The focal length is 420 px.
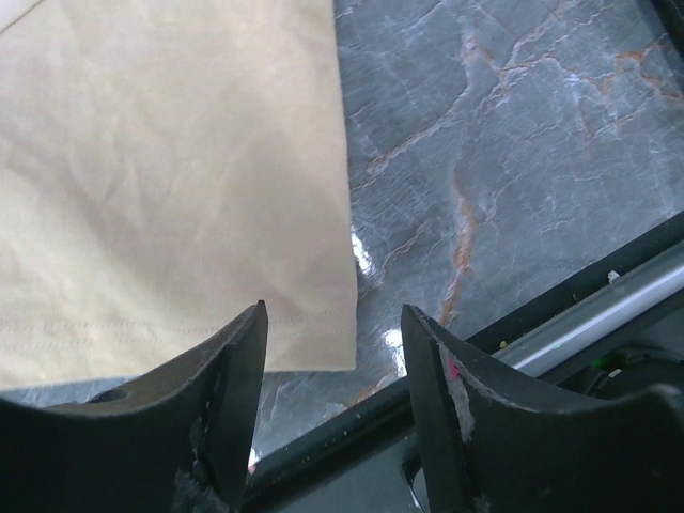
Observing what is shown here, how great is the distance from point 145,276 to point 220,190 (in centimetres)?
4.5

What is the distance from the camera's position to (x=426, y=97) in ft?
0.577

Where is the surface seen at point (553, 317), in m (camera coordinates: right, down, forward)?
(0.102, 0.029, 0.198)

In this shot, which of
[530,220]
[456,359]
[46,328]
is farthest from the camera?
[530,220]

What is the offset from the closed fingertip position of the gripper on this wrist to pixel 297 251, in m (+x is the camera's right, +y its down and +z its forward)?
(-0.015, -0.023, 0.022)

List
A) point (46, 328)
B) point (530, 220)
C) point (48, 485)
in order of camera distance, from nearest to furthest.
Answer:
point (48, 485) → point (46, 328) → point (530, 220)

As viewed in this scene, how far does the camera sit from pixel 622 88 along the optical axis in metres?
0.186

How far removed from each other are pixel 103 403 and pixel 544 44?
0.208 m

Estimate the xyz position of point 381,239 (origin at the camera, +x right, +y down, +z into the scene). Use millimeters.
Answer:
(17, -7, 177)

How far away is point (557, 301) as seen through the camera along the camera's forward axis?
0.194 m

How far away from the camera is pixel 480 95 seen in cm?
17.9

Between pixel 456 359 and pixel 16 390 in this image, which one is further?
pixel 16 390

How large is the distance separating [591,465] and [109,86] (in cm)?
18.5

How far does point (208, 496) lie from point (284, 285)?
9.5 cm

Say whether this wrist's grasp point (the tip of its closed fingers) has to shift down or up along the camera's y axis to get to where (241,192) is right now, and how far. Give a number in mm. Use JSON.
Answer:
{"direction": "up", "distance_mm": 47}

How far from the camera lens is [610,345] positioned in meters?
0.183

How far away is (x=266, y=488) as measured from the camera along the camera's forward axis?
0.182 metres

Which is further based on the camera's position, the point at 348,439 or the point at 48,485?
the point at 348,439

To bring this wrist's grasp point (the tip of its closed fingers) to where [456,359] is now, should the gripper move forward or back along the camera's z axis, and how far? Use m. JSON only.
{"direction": "back", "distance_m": 0.056}

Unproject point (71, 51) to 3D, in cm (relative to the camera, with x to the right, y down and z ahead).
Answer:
(-10.2, -7.8, 15.6)

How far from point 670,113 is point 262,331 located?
20.6 cm

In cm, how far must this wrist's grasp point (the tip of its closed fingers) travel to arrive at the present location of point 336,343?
3.1

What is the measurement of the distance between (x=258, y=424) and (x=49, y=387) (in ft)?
0.273

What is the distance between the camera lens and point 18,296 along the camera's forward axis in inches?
6.19

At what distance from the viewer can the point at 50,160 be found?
0.515 feet

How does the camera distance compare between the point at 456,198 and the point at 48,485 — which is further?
the point at 456,198

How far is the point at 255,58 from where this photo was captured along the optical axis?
164 millimetres
